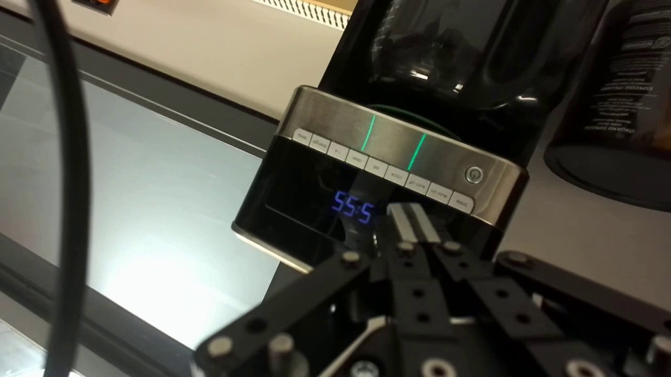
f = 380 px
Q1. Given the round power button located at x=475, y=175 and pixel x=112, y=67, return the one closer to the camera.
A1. The round power button located at x=475, y=175

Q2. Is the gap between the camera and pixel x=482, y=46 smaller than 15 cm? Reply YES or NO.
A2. NO

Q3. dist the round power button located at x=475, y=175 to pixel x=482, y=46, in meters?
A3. Around 0.108 m

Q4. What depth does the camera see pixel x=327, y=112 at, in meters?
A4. Around 0.302 m

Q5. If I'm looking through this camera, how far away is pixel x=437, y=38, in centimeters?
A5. Around 31.7 cm

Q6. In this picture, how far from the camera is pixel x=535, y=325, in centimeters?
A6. Around 8.8 cm

